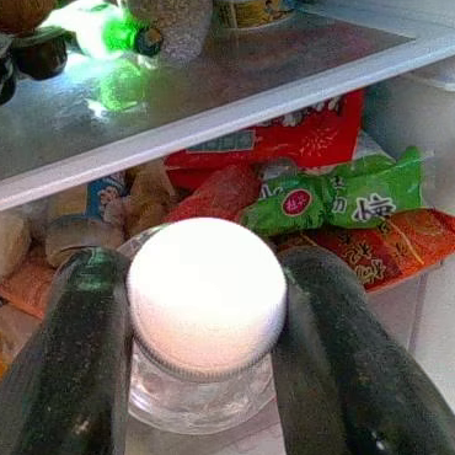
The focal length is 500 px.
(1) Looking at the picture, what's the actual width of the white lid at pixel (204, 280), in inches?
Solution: 1.0in
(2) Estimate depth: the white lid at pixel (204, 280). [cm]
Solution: 8.3cm
